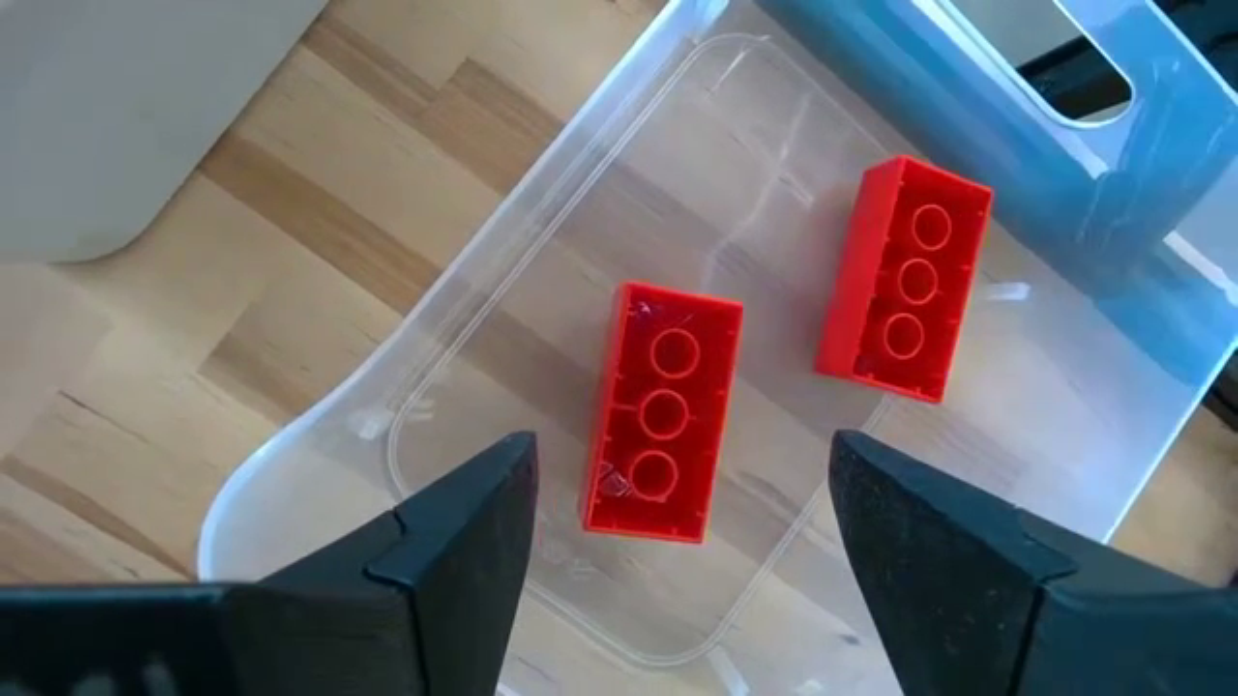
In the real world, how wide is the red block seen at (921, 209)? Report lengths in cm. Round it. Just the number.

4

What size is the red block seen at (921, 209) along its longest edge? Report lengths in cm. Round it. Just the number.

6

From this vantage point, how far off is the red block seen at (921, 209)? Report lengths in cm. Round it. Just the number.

18

